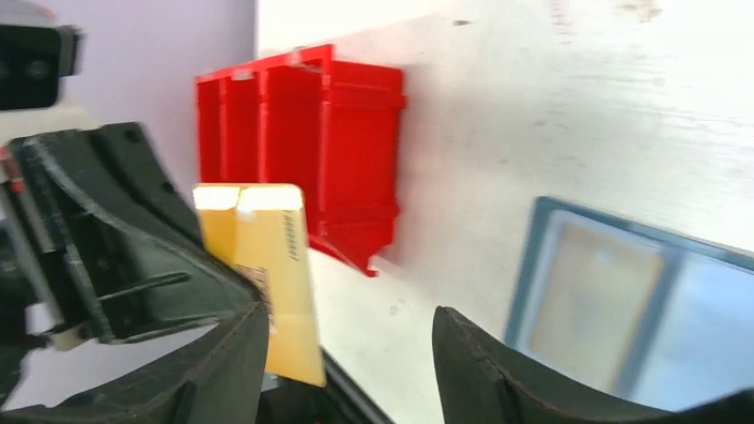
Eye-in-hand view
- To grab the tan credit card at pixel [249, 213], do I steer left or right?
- Left, no doubt.
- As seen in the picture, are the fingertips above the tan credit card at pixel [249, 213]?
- No.
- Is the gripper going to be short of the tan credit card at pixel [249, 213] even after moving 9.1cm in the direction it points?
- No
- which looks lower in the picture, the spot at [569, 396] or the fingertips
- The spot at [569, 396] is lower in the picture.
